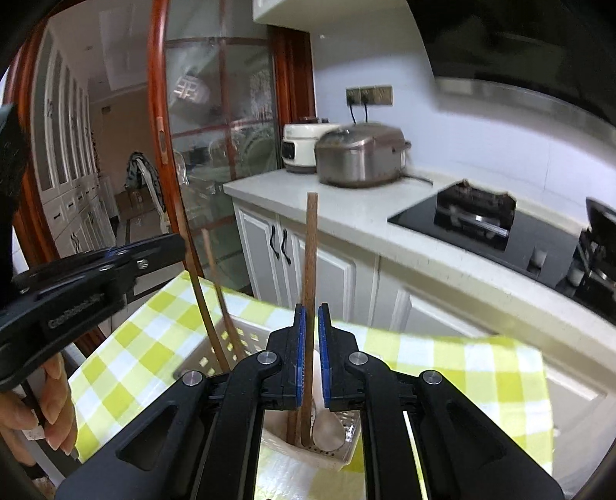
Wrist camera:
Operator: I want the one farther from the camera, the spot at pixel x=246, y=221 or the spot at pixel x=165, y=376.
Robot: spot at pixel x=246, y=221
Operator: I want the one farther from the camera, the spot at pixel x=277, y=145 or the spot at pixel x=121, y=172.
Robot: spot at pixel x=121, y=172
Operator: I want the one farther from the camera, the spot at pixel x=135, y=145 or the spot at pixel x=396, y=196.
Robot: spot at pixel x=135, y=145
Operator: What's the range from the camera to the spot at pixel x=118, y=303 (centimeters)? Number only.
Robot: 6.1
